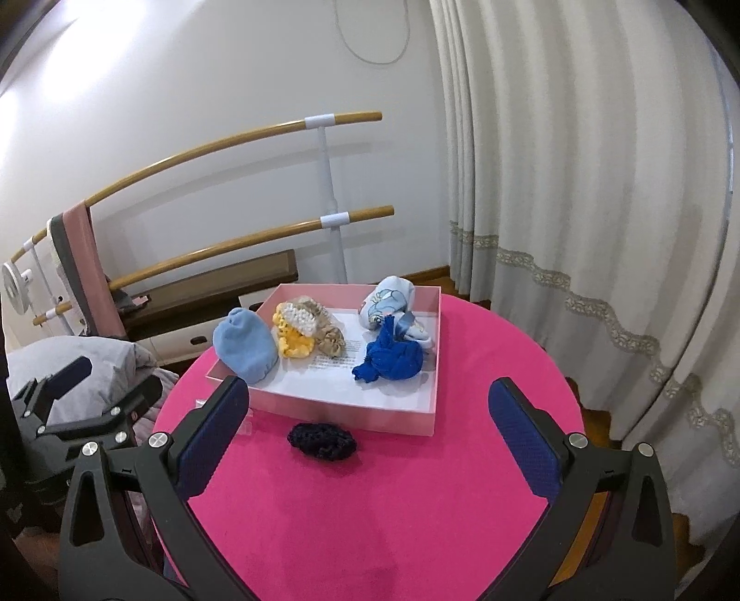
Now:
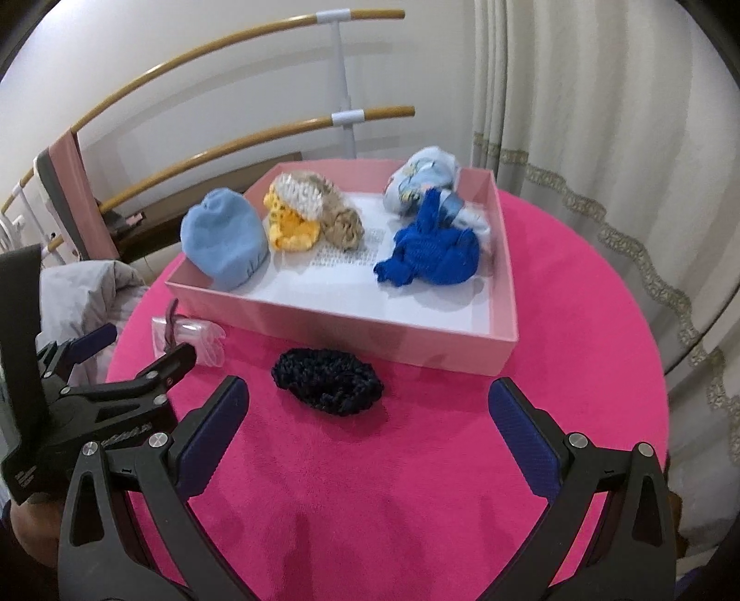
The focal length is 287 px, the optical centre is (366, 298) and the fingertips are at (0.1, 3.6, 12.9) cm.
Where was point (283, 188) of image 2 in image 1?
[287, 313]
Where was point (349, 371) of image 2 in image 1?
[335, 435]
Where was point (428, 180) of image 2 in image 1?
[387, 307]
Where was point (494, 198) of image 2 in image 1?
[439, 310]
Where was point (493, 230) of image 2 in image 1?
[435, 338]
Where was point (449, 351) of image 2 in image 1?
[399, 422]
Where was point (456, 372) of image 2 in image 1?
[404, 434]
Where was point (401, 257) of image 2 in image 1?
[369, 363]
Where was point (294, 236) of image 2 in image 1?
[296, 348]
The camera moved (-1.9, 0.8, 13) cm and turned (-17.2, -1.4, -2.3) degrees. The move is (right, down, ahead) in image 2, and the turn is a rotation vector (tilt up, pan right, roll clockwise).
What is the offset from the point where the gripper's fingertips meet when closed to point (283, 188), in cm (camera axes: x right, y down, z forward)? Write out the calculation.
In image 1: (287, 313)
Lens distortion: too large to triangulate
Depth ≈ 27.5 cm
Right of the camera ≈ -8.7 cm
Down from the camera ≈ -11.5 cm
From the fingertips = (right, down, depth) - fingertips = (-8.7, -11.5, 27.5) - (0.1, 3.6, 12.9) = (-8.8, -15.1, 14.6) cm
Between the fingers? no
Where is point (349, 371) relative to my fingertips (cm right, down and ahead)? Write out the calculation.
In image 1: (335, 435)
Lens distortion: too large to triangulate
Depth ≈ 18.1 cm
Right of the camera ≈ -1.1 cm
Down from the camera ≈ 4.8 cm
From the fingertips = (right, down, depth) - fingertips = (-1.1, 4.8, 18.1) - (0.1, 3.6, 12.9) = (-1.2, 1.2, 5.2) cm
Between the fingers? no
